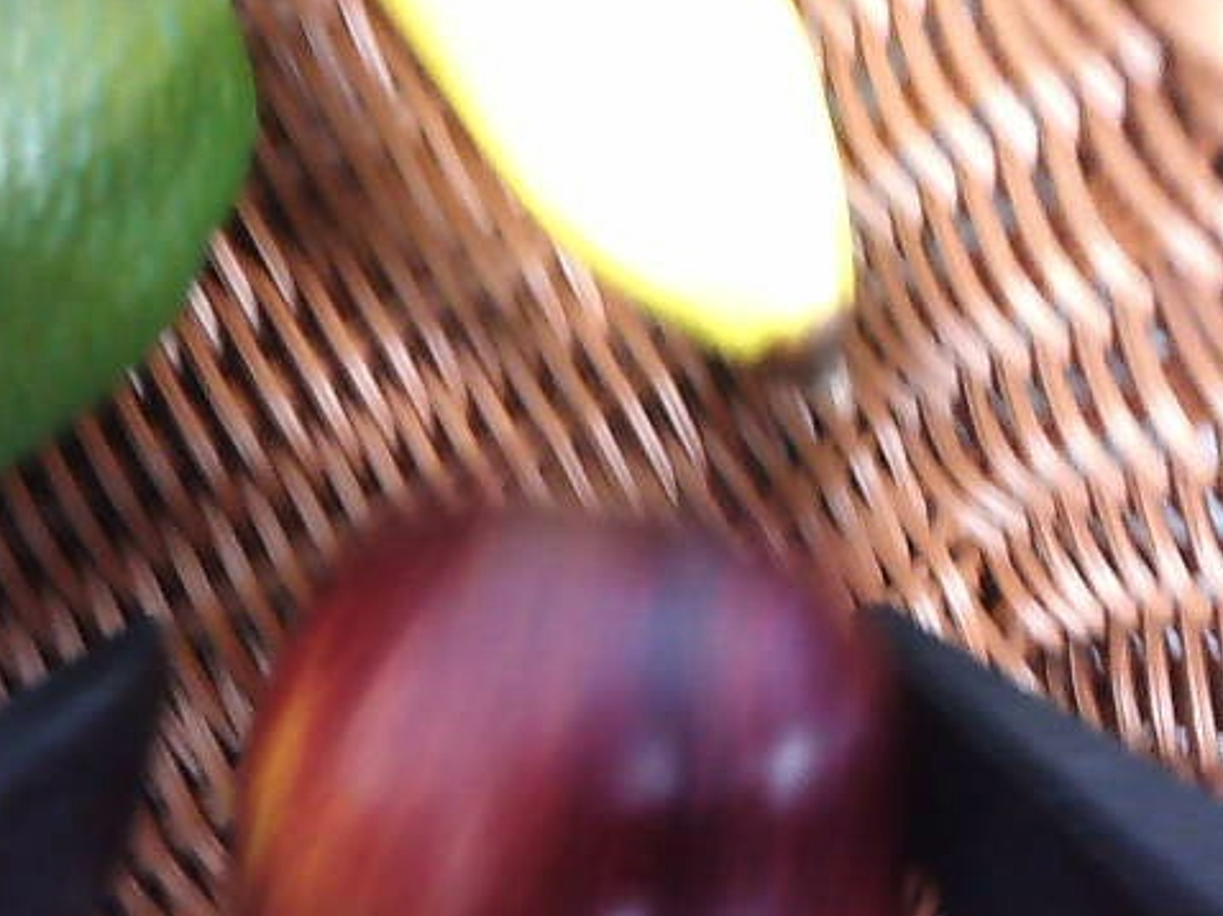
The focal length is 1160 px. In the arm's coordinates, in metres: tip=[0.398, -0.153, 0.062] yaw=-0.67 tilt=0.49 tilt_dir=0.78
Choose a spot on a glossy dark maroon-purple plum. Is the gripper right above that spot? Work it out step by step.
Glossy dark maroon-purple plum: pixel (564, 761)
Where the gripper would land: (530, 643)
Offset right in the image: about 0.001 m
Offset up in the image: about -0.006 m
Image right, in the arm's axes = (cos(yaw), sin(yaw)) = (cos(-0.67), sin(-0.67)) = (0.784, -0.621)
Image up, in the arm's axes = (-sin(yaw), cos(yaw)) = (0.621, 0.784)
Move = offset right * image right + offset up * image up = 0.001 * (0.784, -0.621) + (-0.006) * (0.621, 0.784) = (-0.003, -0.005) m
Target = tip + move = (0.398, -0.153) + (-0.003, -0.005) = (0.395, -0.158) m
Distance to move = sqrt((-0.003)^2 + (-0.005)^2) = 0.006 m
Lined up (within 0.02 m)? 0.006 < 0.02, so yes
